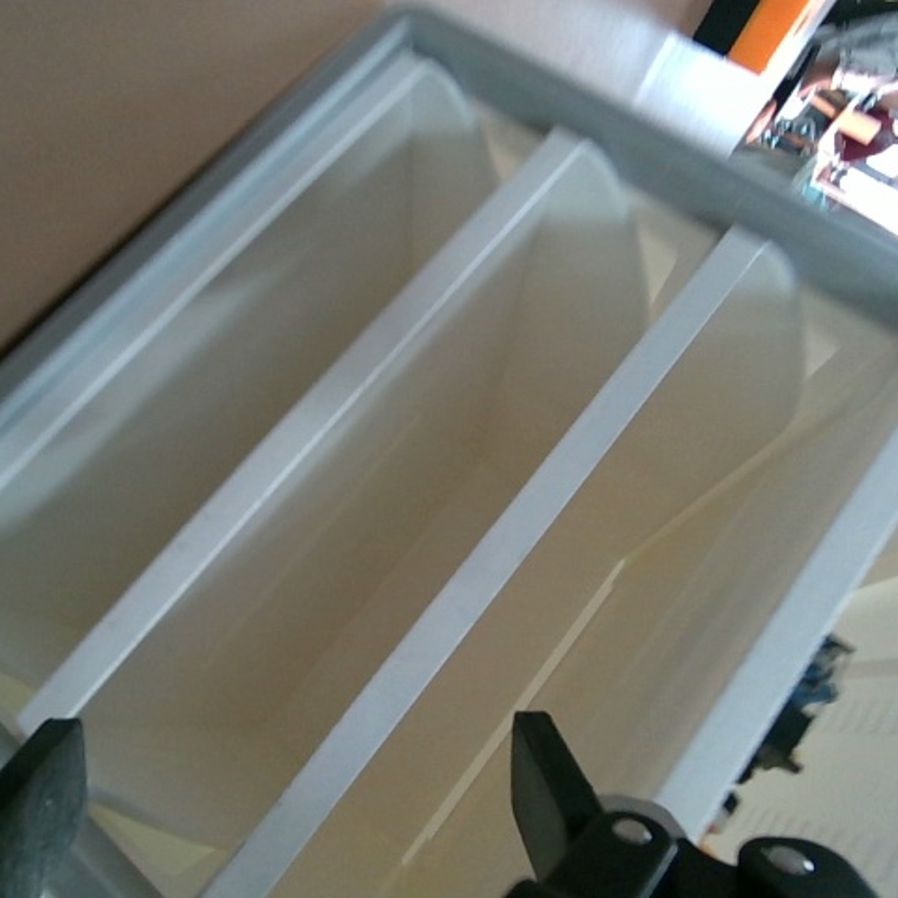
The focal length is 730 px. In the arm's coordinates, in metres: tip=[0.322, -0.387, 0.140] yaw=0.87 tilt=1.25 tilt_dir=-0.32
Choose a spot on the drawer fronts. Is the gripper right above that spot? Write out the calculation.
Drawer fronts: at (305, 451)
Where the gripper would land: (302, 731)
Gap right in the picture ≈ 0.053 m
Gap up in the picture ≈ -0.006 m (as if seen from straight overhead; perspective puts the point's pixel above the landing spot)
Picture right, in the arm's axes = (cos(yaw), sin(yaw)) = (cos(0.87), sin(0.87)) = (0.645, 0.764)
Picture up, in the arm's axes = (-sin(yaw), cos(yaw)) = (-0.764, 0.645)
Move = gap right × picture right + gap up × picture up = 0.053 × (0.645, 0.764) + (-0.006) × (-0.764, 0.645) = (0.039, 0.037) m
Target = tip + move = (0.322, -0.387) + (0.039, 0.037) = (0.361, -0.350) m
Length of the move = √(0.039² + 0.037²) = 0.054 m
Lined up (within 0.02 m)? 0.054 ≥ 0.02, so no
